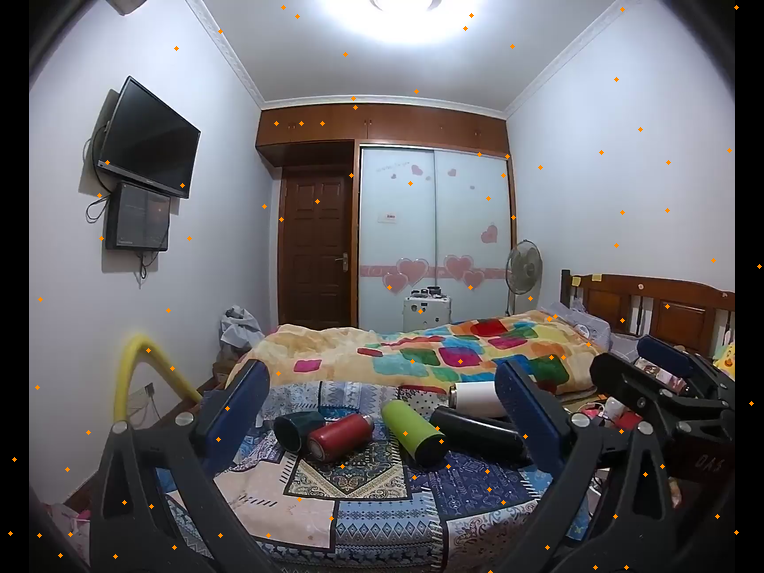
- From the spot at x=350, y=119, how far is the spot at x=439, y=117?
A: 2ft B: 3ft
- B
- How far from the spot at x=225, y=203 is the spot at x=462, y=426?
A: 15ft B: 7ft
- B
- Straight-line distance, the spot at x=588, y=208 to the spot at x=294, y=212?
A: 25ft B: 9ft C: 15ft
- B
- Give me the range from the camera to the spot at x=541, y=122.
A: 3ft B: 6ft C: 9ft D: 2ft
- B
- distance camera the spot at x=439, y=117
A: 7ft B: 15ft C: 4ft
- A
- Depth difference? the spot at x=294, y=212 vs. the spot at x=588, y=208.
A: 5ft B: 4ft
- A
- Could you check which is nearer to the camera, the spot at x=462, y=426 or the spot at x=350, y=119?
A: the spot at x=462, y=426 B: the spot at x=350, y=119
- A
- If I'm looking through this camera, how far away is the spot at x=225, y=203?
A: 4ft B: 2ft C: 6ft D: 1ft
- C
